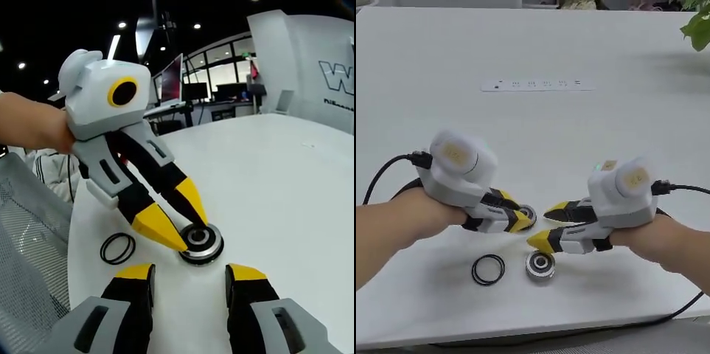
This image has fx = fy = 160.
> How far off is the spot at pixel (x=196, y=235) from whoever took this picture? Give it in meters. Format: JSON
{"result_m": 0.134}
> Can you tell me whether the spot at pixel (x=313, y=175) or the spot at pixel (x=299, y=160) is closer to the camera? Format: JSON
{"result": "spot at pixel (x=313, y=175)"}
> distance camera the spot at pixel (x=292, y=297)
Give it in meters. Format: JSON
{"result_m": 0.070}
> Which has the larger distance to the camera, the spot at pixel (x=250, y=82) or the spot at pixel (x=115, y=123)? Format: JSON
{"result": "spot at pixel (x=250, y=82)"}
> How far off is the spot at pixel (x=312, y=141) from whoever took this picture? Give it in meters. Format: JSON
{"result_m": 0.324}
